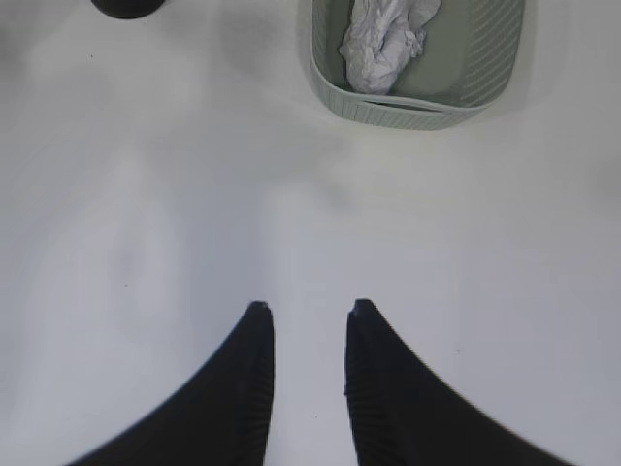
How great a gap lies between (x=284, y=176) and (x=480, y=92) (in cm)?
17.6

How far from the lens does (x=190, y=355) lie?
0.401 metres

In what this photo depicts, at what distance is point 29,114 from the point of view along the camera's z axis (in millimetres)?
427

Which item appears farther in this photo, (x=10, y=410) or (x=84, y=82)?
(x=84, y=82)

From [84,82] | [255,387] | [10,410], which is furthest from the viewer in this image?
[84,82]

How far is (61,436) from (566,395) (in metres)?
0.418

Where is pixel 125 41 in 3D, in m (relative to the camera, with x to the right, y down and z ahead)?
(-0.171, -0.158, 0.438)

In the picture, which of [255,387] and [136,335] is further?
[136,335]

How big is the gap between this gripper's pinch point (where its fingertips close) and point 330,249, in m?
0.295

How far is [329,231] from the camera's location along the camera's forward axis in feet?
1.369

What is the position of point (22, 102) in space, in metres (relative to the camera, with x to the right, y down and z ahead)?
(-0.259, -0.100, 0.428)

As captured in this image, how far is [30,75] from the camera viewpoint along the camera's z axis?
43.2cm

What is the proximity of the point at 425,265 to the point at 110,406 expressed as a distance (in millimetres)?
289

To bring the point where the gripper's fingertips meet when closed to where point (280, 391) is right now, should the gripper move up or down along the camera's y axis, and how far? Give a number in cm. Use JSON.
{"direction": "down", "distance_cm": 12.2}

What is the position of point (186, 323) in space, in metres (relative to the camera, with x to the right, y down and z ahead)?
(-0.107, 0.092, 0.405)

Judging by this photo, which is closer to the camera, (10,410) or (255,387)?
(255,387)

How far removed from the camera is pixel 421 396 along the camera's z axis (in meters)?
0.076

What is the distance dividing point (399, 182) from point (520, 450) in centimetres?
37.1

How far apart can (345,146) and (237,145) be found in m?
0.097

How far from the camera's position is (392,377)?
0.081 meters

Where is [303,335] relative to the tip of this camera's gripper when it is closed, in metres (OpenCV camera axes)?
(-0.007, 0.077, 0.284)

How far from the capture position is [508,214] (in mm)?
422

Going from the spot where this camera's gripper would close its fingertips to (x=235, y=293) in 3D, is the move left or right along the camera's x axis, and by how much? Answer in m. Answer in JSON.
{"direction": "left", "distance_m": 0.065}

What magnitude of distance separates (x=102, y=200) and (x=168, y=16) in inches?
7.03

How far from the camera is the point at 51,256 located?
0.410m

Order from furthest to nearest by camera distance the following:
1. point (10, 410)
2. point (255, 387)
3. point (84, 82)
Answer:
1. point (84, 82)
2. point (10, 410)
3. point (255, 387)

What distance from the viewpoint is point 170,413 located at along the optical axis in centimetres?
7.1
